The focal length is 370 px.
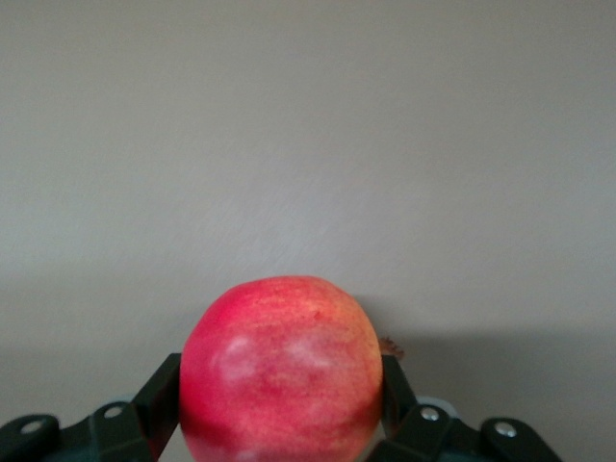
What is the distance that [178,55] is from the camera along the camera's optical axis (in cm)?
25.3

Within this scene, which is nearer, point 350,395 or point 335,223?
point 350,395

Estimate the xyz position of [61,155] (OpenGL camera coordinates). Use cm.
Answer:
(-17.2, 5.3, -25.4)

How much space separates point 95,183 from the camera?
0.809 feet

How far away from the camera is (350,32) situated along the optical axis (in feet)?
0.780

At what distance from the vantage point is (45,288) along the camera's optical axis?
239 millimetres

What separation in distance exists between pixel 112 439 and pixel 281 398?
49 mm

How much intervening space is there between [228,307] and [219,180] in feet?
0.390

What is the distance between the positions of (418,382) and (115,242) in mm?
201

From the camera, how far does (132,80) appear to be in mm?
256

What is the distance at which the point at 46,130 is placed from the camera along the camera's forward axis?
0.851ft

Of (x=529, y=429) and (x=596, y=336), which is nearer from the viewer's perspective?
(x=529, y=429)

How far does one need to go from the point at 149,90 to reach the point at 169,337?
16.4 cm

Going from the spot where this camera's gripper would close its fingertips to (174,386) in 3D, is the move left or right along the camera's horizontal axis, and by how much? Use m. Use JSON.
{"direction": "left", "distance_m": 0.039}

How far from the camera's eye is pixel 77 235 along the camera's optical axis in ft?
0.794

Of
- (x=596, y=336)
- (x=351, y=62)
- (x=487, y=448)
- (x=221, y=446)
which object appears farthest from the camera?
(x=351, y=62)

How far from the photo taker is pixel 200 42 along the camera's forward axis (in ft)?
0.829

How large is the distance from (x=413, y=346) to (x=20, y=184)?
27.8 centimetres

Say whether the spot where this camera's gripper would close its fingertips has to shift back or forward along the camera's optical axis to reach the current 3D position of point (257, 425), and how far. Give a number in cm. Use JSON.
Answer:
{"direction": "back", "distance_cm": 4.5}

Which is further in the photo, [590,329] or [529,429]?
[590,329]

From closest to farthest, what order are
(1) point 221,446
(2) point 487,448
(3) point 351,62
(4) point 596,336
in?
(2) point 487,448
(1) point 221,446
(4) point 596,336
(3) point 351,62

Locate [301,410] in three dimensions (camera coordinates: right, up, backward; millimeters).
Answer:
(-3, -58, -120)

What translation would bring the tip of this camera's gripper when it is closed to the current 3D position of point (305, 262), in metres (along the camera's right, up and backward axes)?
(0.008, 0.042, -0.053)

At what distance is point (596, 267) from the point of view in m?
0.194

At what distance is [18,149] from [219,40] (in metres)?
0.161

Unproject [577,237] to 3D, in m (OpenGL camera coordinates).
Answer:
(0.144, -0.003, -0.198)

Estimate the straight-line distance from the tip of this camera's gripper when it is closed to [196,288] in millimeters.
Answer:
87
